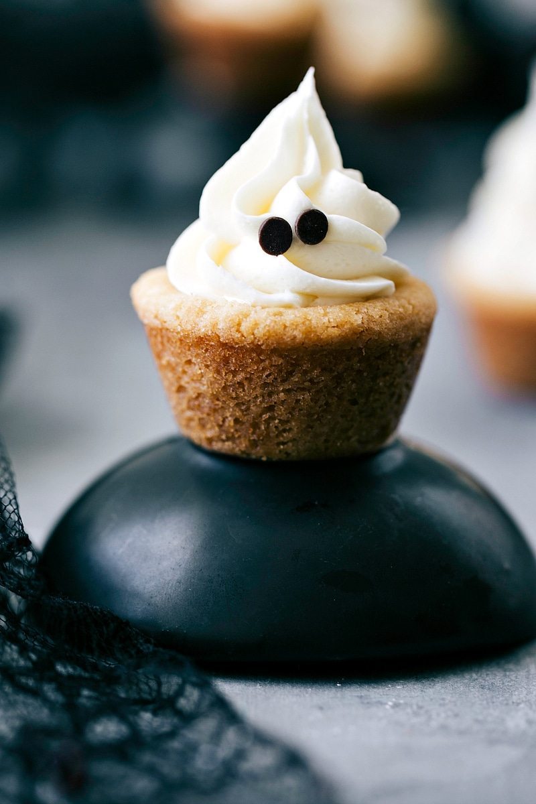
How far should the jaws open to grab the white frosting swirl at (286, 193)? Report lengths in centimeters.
Probably around 3.3 cm.
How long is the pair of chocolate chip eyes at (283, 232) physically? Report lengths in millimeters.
My estimate is 11 mm.
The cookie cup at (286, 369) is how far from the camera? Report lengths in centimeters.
The depth is 23.5 cm.
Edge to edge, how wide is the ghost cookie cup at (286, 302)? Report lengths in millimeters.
Somewhere near 47 mm.
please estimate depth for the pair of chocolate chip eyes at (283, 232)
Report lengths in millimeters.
The pair of chocolate chip eyes at (283, 232) sits about 235 mm away.
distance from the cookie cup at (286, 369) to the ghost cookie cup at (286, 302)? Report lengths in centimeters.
Best guess: 1.0 cm.
